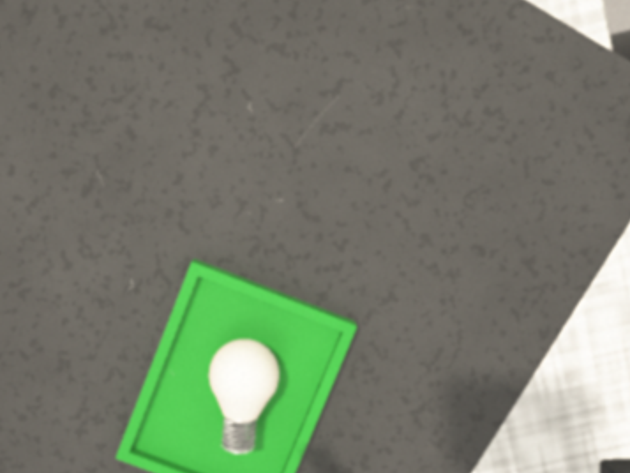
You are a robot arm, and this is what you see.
How far off is the tray at (191, 412) from whoever took this picture? Roughly is fine.
40 cm
How far off is the bulb at (242, 390) from whoever took this picture? Roughly is fine.
36 cm
How far off is the spot at (262, 427) from whoever took this picture? Roughly is fine.
40 cm
How far off is the spot at (445, 210) from whoever took this picture? Roughly is fine.
39 cm
